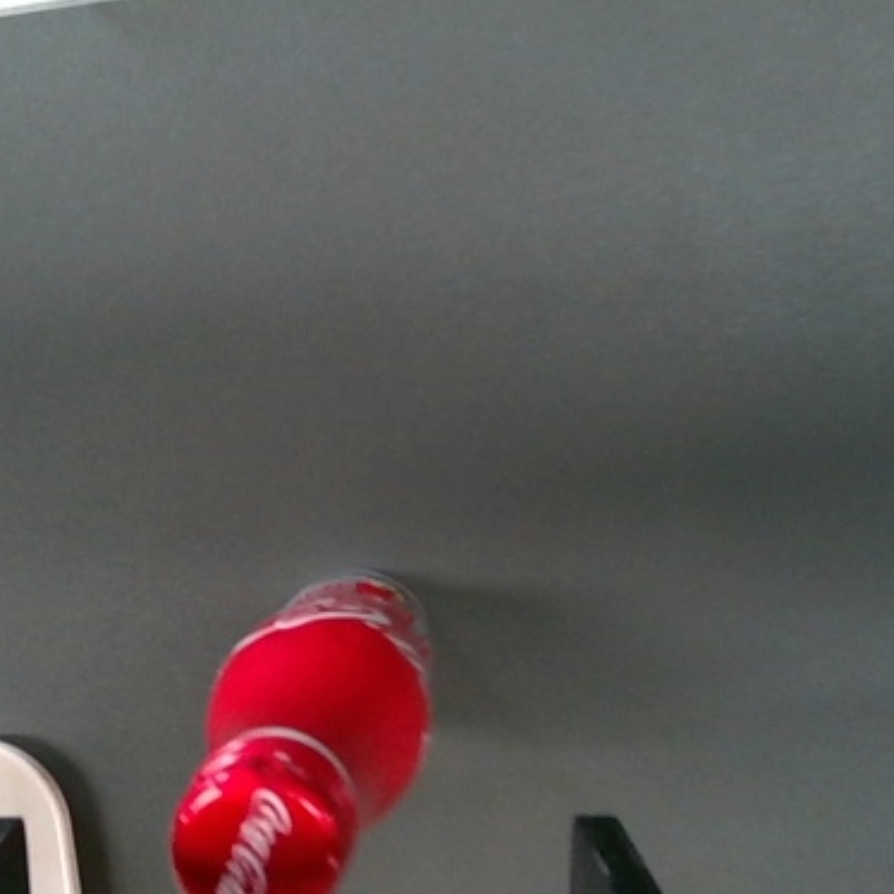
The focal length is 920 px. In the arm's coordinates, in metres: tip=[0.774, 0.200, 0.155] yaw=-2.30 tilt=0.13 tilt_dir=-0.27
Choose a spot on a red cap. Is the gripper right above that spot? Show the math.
Red cap: pixel (266, 828)
Where the gripper would land: (290, 834)
Offset right in the picture: about 0.000 m
Offset up in the picture: about 0.009 m
Picture right, in the arm's axes = (cos(yaw), sin(yaw)) = (cos(-2.30), sin(-2.30)) = (-0.666, -0.746)
Picture up, in the arm's axes = (-sin(yaw), cos(yaw)) = (0.746, -0.666)
Move = offset right * picture right + offset up * picture up = 0.000 * (-0.666, -0.746) + 0.009 * (0.746, -0.666) = (0.007, -0.006) m
New position = tip + move = (0.774, 0.200) + (0.007, -0.006) = (0.781, 0.194) m
Distance to move = sqrt(0.007^2 + (-0.006)^2) = 0.009 m
Lined up (within 0.02 m)? 0.009 < 0.02, so yes
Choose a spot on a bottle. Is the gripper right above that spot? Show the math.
Bottle: pixel (319, 701)
Where the gripper would land: (290, 834)
Offset right in the picture: about 0.005 m
Offset up in the picture: about 0.020 m
Picture right, in the arm's axes = (cos(yaw), sin(yaw)) = (cos(-2.30), sin(-2.30)) = (-0.666, -0.746)
Picture up, in the arm's axes = (-sin(yaw), cos(yaw)) = (0.746, -0.666)
Move = offset right * picture right + offset up * picture up = 0.005 * (-0.666, -0.746) + 0.020 * (0.746, -0.666) = (0.012, -0.017) m
New position = tip + move = (0.774, 0.200) + (0.012, -0.017) = (0.786, 0.183) m
Distance to move = sqrt(0.012^2 + (-0.017)^2) = 0.021 m
Lined up (within 0.02 m)? 0.021 >= 0.02, so no
